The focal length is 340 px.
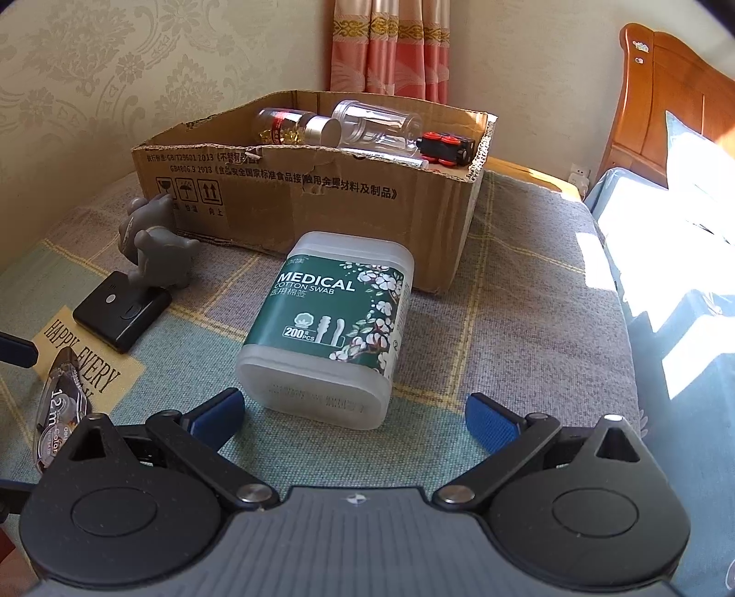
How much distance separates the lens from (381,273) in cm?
15.3

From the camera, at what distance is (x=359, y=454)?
13.8cm

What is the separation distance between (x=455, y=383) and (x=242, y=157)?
0.174 metres

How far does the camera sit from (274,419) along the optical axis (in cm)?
14.7

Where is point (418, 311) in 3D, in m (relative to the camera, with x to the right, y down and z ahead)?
(0.036, -0.002, 0.198)

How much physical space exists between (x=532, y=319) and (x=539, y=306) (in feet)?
0.058

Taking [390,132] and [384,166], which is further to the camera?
[390,132]

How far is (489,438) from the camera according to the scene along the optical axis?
11.8 cm

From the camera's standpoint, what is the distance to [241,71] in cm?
49.0

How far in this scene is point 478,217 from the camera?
27.8 centimetres

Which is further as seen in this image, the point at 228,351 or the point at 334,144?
the point at 334,144

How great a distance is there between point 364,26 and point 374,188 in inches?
30.87

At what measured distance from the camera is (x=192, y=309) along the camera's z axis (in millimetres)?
195

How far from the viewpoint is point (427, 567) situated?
0.120 feet

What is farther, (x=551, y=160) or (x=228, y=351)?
(x=551, y=160)

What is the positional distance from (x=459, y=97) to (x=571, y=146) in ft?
1.653

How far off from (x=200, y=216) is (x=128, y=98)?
0.990ft

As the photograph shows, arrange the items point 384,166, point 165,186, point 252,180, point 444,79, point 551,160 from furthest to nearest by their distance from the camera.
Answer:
point 551,160 → point 444,79 → point 165,186 → point 252,180 → point 384,166

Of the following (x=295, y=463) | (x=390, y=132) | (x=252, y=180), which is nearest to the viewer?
(x=295, y=463)

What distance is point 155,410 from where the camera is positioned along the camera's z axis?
146 mm

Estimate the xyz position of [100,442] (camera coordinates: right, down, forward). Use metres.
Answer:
(-0.074, 0.037, 0.073)

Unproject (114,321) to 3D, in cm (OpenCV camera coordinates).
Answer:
(-15.0, 0.4, 17.4)

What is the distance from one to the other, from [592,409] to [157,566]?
0.197m
